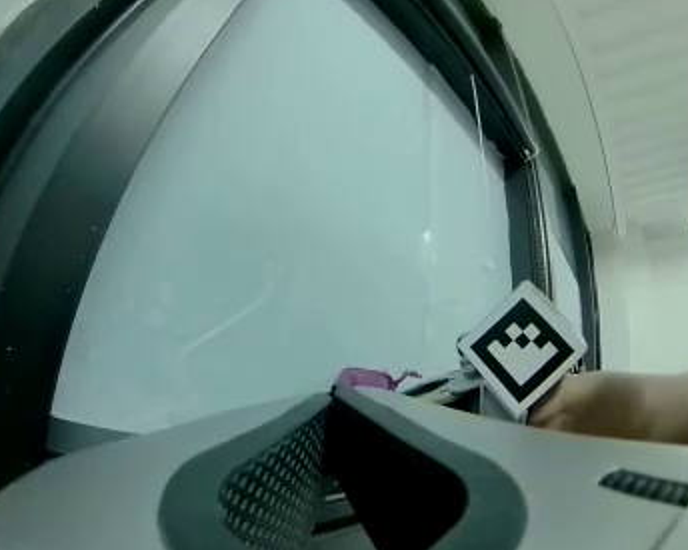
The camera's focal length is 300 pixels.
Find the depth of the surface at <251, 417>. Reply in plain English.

Its depth is about 0.088 m.

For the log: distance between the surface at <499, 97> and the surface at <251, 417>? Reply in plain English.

The distance is about 0.808 m.

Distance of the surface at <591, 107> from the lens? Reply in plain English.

1.367 m or so.

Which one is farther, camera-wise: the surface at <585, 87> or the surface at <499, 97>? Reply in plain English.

The farther one is the surface at <585, 87>.

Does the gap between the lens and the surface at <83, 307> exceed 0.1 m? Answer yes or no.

Yes.

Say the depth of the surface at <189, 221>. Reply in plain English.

The surface at <189, 221> sits about 0.214 m away.

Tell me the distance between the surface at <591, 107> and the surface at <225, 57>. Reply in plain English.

The distance is about 2.109 m.

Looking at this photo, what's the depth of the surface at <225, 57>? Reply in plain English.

0.239 m, roughly.

